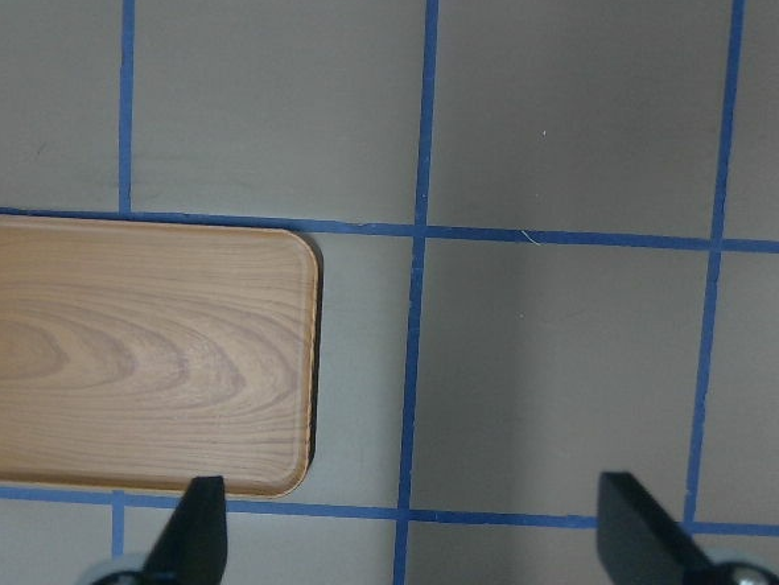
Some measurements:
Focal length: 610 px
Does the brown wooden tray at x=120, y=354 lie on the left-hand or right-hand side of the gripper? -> left
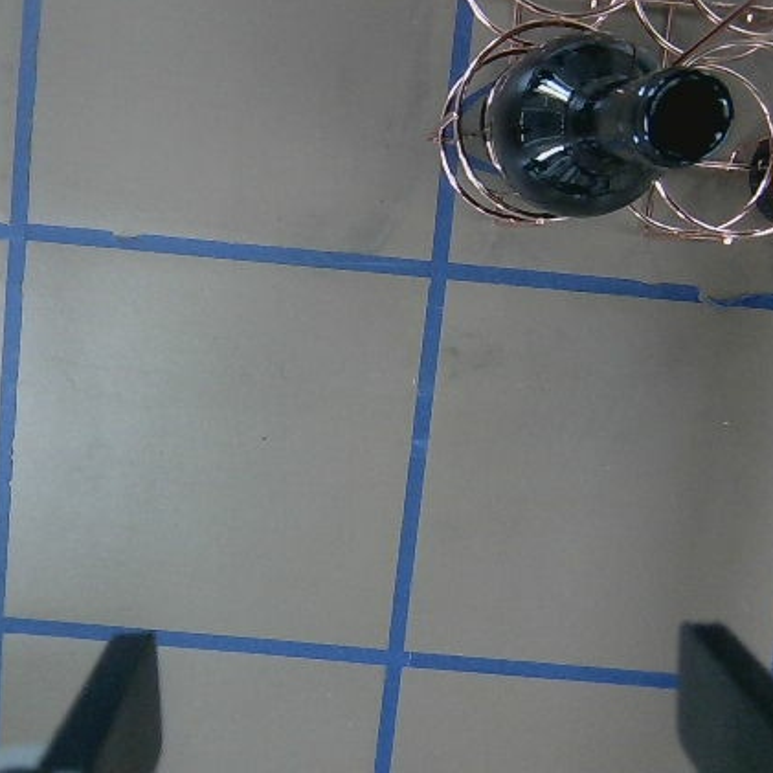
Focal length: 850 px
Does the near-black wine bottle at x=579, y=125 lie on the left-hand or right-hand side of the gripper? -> right
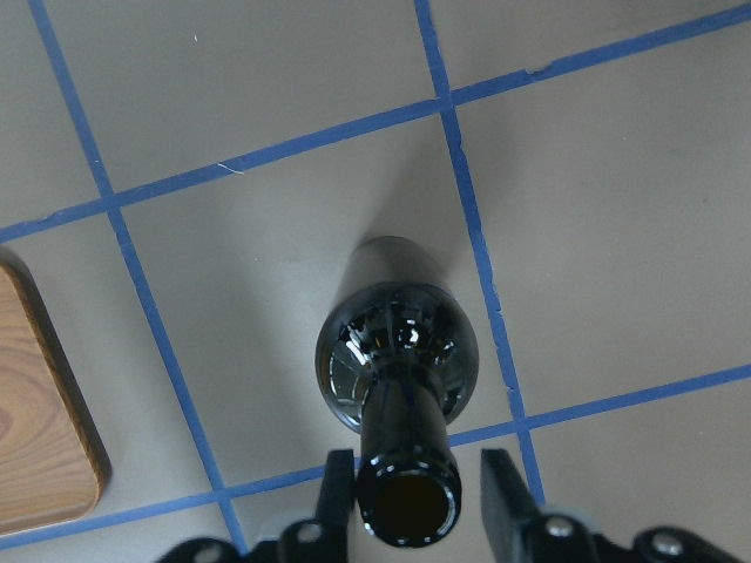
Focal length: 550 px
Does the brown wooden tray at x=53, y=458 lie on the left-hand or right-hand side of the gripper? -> left
